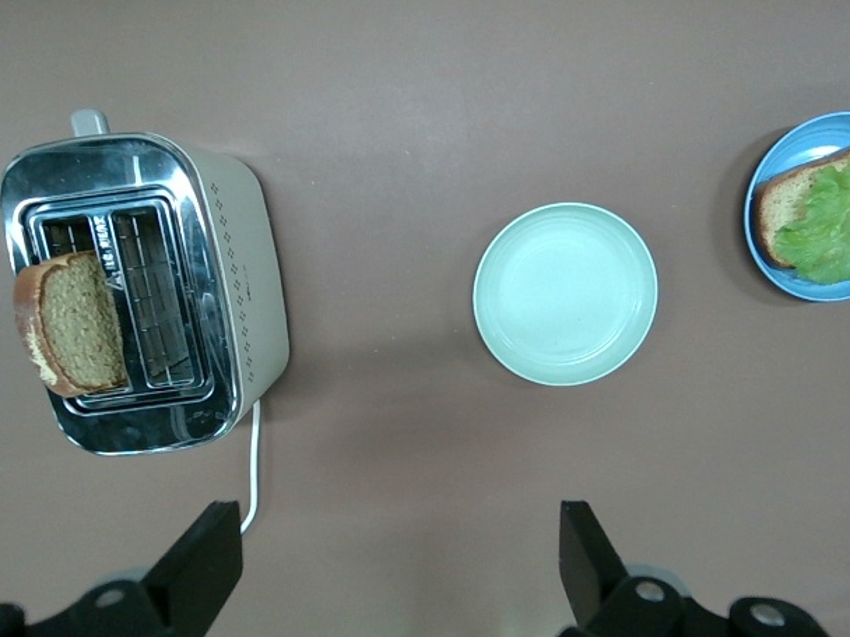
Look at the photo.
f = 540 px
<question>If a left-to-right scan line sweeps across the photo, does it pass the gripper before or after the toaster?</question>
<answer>After</answer>
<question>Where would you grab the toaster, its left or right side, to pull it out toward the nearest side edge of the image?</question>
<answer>Left</answer>
